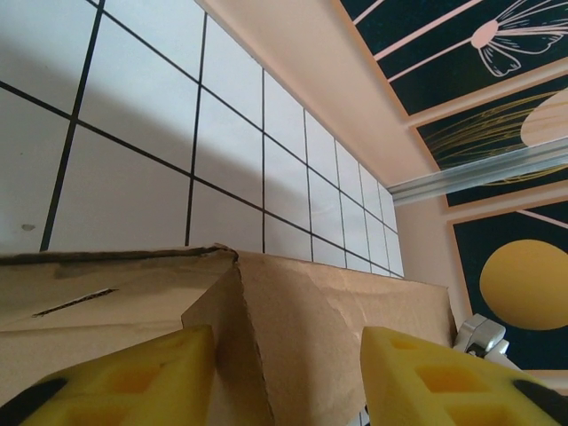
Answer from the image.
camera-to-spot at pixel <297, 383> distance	9.2 centimetres
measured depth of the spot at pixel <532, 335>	66.0 centimetres
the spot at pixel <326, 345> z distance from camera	11.1 centimetres
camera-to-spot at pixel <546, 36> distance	46.9 centimetres
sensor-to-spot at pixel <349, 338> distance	12.7 centimetres
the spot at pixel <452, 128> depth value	65.7 centimetres
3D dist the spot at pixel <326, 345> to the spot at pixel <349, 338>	1.9 centimetres
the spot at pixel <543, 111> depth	61.8 centimetres
